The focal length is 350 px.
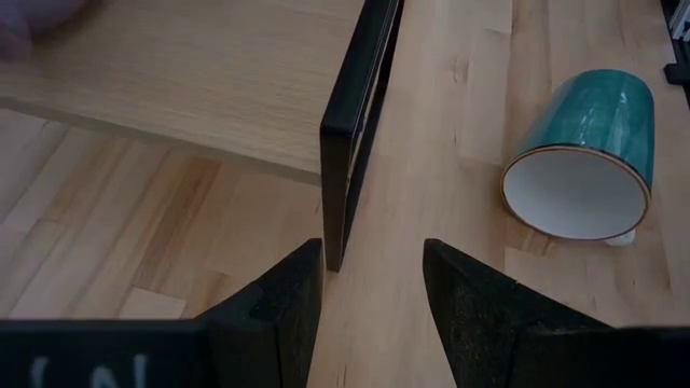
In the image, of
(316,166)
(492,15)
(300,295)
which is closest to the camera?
(300,295)

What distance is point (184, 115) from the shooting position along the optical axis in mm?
150

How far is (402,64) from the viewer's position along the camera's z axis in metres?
0.374

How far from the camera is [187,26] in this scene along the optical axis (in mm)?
173

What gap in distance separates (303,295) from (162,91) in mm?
129

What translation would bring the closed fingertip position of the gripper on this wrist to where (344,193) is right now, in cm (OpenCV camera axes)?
(-1.1, -2.1, 3.4)

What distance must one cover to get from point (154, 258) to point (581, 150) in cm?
31.3

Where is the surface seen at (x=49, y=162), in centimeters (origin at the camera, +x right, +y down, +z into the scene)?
(-25.4, -3.0, 29.3)

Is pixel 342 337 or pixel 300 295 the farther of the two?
pixel 342 337

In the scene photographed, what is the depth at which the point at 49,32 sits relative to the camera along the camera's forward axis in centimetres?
16.5

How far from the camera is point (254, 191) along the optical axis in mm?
297

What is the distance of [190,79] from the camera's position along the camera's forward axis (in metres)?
0.159

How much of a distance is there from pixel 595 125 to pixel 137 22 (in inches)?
11.30

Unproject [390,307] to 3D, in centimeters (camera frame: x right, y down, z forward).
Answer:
(3.3, 8.3, 26.4)

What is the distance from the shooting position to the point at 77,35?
16.6cm

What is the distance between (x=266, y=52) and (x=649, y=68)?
45.8 centimetres

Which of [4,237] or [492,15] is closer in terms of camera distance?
[4,237]

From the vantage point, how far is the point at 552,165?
249 mm

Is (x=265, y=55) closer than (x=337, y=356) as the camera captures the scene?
Yes

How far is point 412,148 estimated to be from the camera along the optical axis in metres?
0.328

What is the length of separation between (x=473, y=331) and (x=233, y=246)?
0.231 metres

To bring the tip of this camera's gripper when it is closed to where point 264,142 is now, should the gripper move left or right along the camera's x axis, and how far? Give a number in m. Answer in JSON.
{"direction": "left", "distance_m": 0.045}

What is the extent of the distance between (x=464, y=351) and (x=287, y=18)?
17.3cm

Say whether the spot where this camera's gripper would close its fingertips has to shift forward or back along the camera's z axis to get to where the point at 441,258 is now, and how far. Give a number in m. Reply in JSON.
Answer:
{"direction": "back", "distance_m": 0.018}

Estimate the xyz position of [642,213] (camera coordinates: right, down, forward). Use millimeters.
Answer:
(201, 11, 236)

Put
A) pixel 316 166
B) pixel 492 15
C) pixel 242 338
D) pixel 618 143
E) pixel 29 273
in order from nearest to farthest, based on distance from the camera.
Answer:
pixel 242 338 → pixel 316 166 → pixel 618 143 → pixel 29 273 → pixel 492 15

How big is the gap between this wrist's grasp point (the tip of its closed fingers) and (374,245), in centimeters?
17.6
